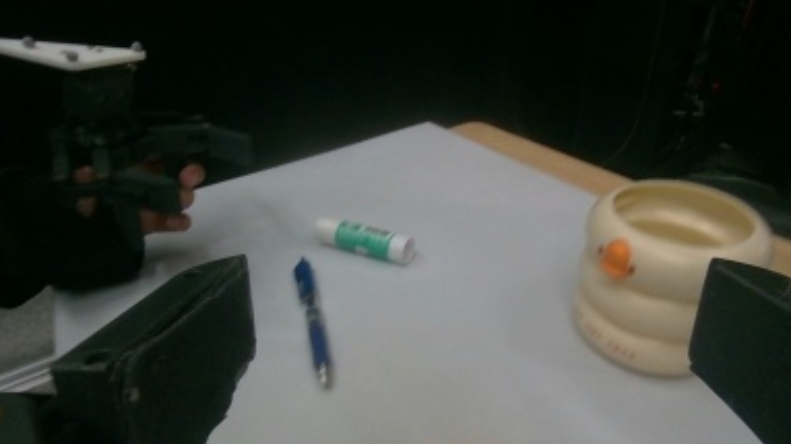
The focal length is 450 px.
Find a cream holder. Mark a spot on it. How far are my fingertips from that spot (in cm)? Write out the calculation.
Where the fingertips would meet: pixel (460, 273), depth ~ 11.2 cm
Cream holder: pixel (663, 224), depth ~ 31.1 cm
Forward = object depth - fingertip depth = 31.1 - 11.2 = 19.9 cm
Right of the fingertips ~ 15.8 cm
Down from the fingertips ~ -2.3 cm
Total distance = sqrt(forward**2 + right**2 + down**2) = sqrt(19.9**2 + 15.8**2 + (-2.3)**2) = 25.5 cm
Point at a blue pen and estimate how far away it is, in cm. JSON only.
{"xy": [308, 294], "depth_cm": 36.3}
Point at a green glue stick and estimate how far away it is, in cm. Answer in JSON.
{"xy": [360, 238], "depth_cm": 40.5}
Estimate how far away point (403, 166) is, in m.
0.574
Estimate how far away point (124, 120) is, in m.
0.351
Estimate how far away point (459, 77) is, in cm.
147.2
